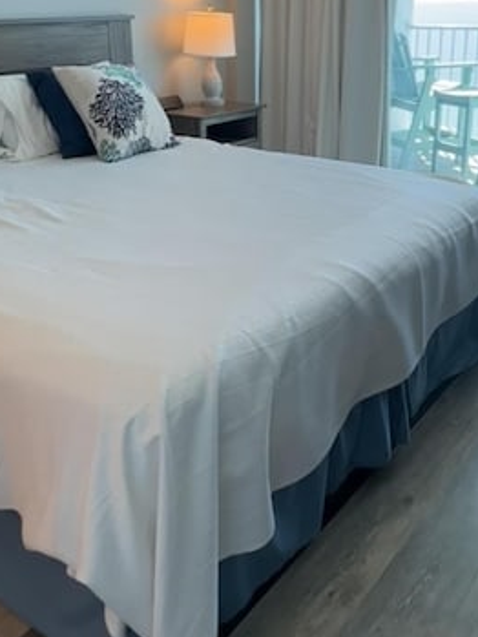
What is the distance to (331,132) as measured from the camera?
425cm

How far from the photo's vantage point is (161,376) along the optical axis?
4.23 ft

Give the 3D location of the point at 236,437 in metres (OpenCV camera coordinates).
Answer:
(0.00, 0.21, 1.40)

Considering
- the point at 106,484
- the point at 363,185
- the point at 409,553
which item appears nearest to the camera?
the point at 106,484

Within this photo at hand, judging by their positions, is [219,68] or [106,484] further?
[219,68]

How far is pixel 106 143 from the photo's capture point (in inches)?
113

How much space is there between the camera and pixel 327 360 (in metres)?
1.64

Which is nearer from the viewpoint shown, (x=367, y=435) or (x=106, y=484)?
(x=106, y=484)

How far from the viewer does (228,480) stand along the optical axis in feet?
4.62

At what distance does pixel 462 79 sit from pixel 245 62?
55.0 inches

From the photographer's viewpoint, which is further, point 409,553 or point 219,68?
point 219,68

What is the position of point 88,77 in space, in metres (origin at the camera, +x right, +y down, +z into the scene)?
(-0.65, -1.05, 2.95)

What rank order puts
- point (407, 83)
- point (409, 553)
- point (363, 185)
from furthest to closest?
1. point (407, 83)
2. point (363, 185)
3. point (409, 553)

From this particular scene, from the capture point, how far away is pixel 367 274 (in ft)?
5.85

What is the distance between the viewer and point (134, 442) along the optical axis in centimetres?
126

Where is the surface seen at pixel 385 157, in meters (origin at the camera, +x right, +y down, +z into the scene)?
(0.89, -1.00, 4.19)

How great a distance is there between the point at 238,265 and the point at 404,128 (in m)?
3.13

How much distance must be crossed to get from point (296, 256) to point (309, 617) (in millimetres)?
828

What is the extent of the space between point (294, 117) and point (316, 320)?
121 inches

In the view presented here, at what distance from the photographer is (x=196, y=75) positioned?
4.14 meters

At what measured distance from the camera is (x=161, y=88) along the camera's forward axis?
4.01 meters

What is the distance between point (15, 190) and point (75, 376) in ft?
4.27

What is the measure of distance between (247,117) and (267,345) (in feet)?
9.75
